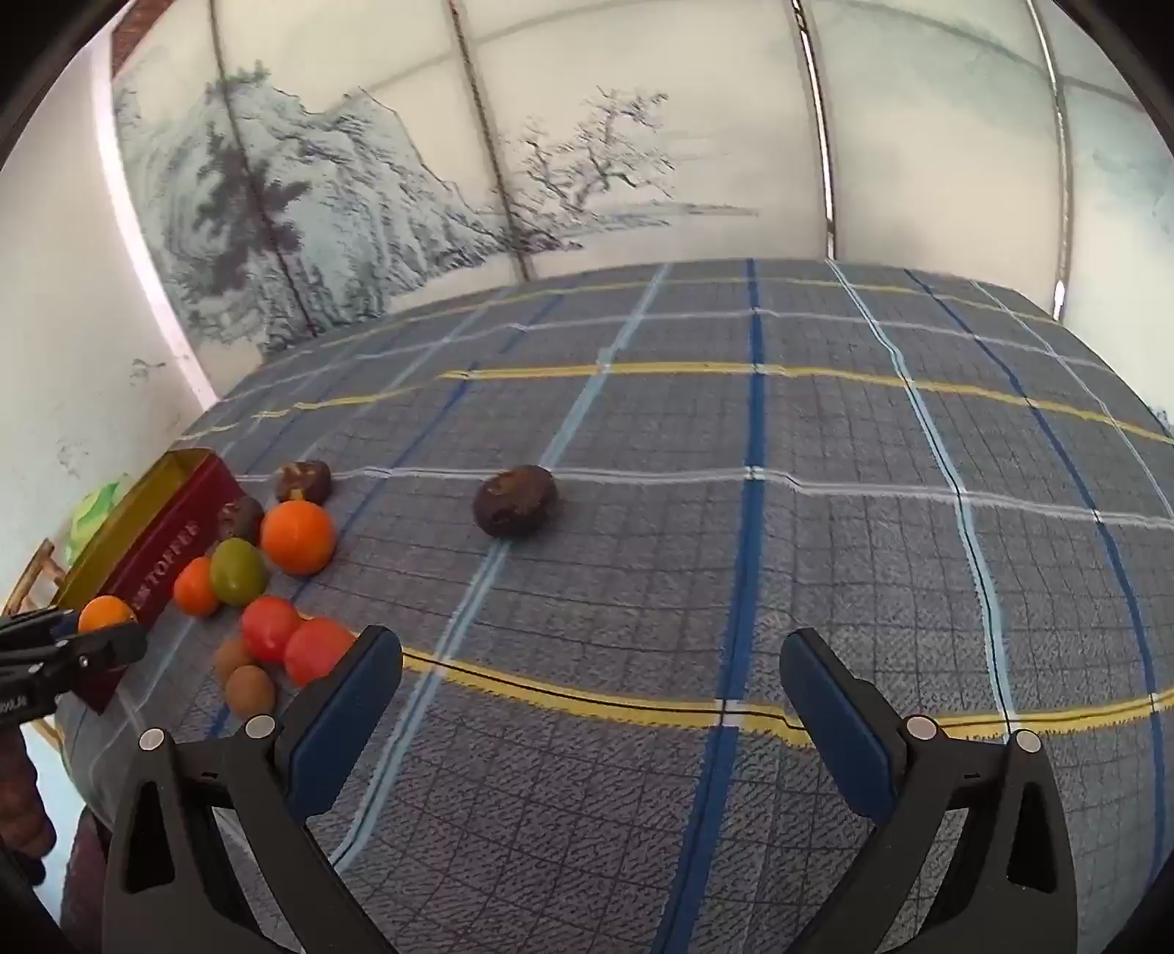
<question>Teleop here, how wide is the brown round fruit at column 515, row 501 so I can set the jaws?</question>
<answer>About 3.8 centimeters, judging by the image.</answer>
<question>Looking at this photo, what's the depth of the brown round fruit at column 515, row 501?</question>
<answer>That's 18.5 centimeters.</answer>
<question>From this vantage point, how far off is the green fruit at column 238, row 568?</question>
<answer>That's 18.5 centimeters.</answer>
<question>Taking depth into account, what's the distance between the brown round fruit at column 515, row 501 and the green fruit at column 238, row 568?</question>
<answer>16.0 centimeters</answer>
